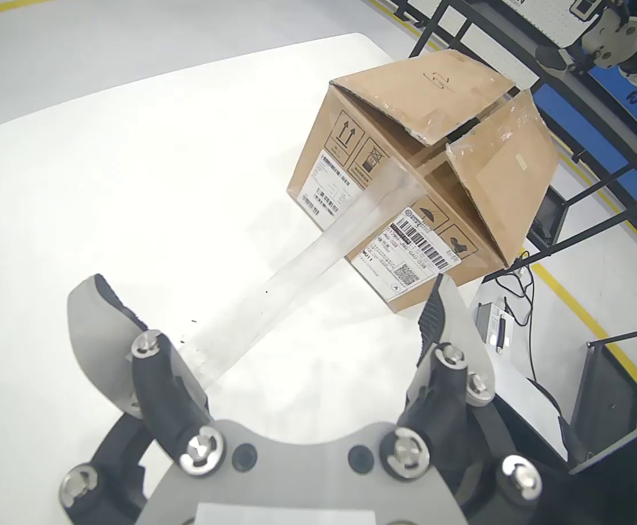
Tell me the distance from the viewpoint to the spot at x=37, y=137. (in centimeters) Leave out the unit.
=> 29.3
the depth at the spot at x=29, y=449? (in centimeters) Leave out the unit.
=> 18.8
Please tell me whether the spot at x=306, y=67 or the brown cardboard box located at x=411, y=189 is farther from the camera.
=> spot at x=306, y=67
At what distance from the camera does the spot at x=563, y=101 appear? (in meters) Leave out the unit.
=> 2.256
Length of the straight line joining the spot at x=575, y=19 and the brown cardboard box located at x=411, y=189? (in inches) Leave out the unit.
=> 119.8
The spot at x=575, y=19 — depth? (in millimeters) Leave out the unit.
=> 1888
